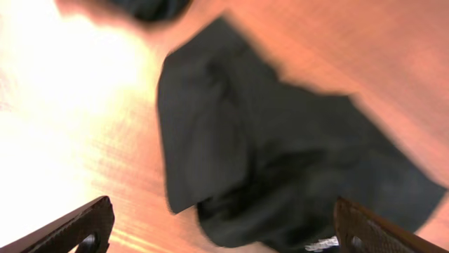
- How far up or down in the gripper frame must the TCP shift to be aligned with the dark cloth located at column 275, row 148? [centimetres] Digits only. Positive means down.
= 7.3
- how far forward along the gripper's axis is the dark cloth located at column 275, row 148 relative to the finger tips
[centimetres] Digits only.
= 16.6
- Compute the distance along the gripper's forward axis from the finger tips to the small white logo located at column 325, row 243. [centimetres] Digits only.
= 12.7
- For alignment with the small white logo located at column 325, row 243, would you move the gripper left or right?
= right
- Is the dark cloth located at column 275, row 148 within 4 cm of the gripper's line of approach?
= no
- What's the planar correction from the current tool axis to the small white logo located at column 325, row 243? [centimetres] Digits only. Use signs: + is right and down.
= (13.1, 19.3)
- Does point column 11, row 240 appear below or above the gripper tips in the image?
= below
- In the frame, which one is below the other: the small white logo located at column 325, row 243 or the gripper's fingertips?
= the small white logo located at column 325, row 243
